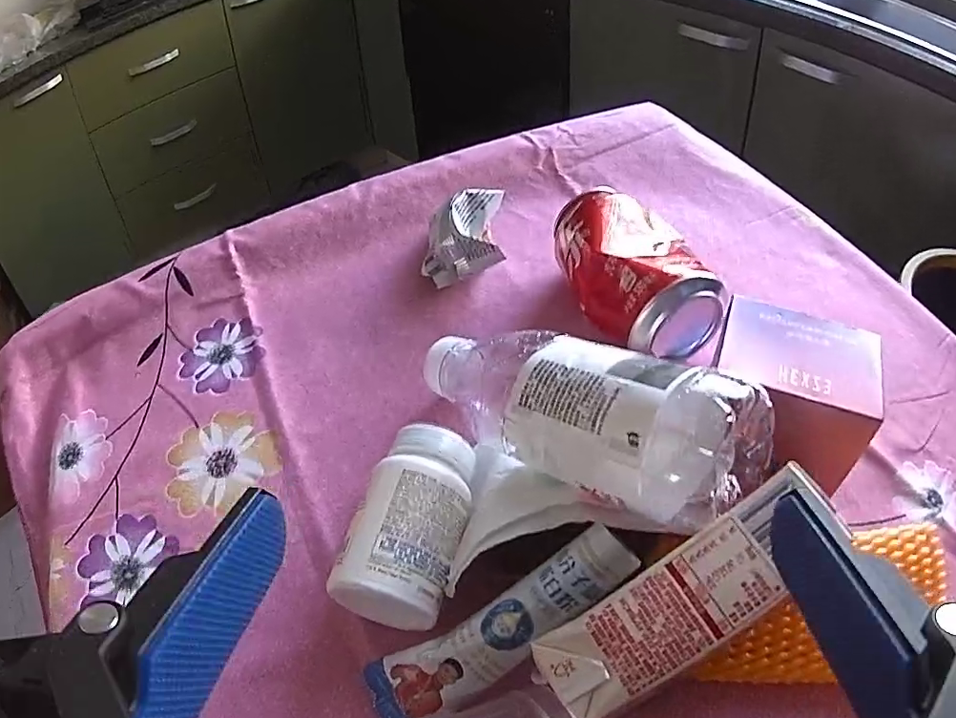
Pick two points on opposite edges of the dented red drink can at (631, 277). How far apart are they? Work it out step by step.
Real span ≈ 7.1 cm
Endpoints: (587, 317), (680, 235)
Apparent span = √((680 - 587)² + (317 - 235)²) = 124 px
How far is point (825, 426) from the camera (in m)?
0.218
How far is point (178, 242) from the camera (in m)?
1.522
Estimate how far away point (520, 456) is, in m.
0.231
